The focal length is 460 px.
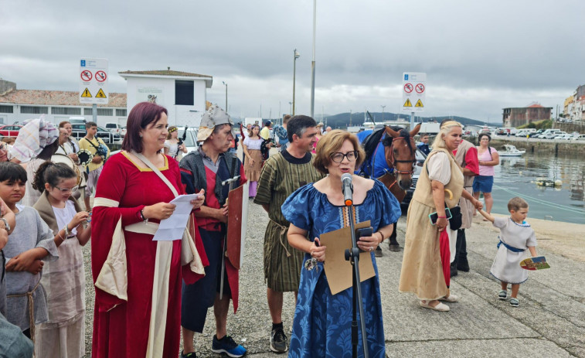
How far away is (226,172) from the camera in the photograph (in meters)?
3.96

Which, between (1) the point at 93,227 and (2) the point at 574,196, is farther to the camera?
(2) the point at 574,196

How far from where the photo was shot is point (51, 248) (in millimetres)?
3018

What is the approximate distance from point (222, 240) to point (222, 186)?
461 mm

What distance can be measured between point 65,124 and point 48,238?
6.28 m

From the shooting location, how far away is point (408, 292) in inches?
224

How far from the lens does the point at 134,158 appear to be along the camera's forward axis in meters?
2.97

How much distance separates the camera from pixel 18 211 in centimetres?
298

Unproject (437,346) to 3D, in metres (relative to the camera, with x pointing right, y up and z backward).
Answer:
(1.36, -1.57, -4.28)

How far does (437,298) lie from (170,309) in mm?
3247

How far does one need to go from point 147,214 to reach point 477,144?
3065 inches

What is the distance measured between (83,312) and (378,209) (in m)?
2.45

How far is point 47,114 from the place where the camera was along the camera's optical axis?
67.9 m

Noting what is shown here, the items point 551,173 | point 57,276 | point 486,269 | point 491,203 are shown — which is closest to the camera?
point 57,276

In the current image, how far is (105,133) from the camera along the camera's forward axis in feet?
124

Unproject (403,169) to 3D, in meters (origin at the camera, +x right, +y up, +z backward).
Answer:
(1.71, 0.14, -7.03)

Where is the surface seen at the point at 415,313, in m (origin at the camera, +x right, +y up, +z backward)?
(1.37, -1.50, -5.11)

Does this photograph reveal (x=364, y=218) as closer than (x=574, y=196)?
Yes

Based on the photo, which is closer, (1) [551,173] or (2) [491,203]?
(2) [491,203]

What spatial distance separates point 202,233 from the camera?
149 inches

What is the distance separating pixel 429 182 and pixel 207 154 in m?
2.74

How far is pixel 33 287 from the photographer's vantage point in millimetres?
3039

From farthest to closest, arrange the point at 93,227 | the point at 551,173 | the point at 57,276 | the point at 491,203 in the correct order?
the point at 551,173 > the point at 491,203 > the point at 57,276 > the point at 93,227
